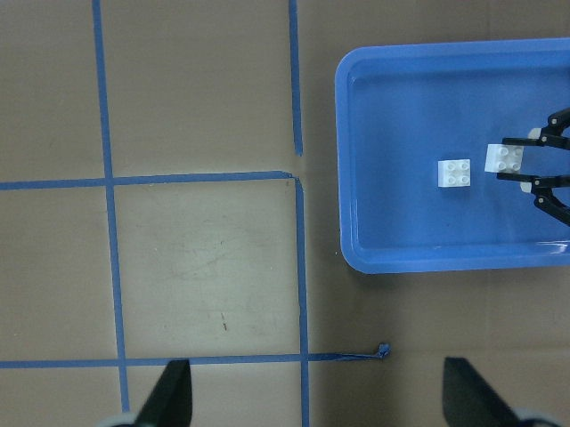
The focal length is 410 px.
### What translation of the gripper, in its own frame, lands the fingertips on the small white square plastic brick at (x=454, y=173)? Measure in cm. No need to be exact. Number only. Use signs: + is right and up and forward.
[19, 7, 35]

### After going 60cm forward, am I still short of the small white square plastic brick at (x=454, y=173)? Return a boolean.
false

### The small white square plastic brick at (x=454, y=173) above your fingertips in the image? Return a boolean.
true

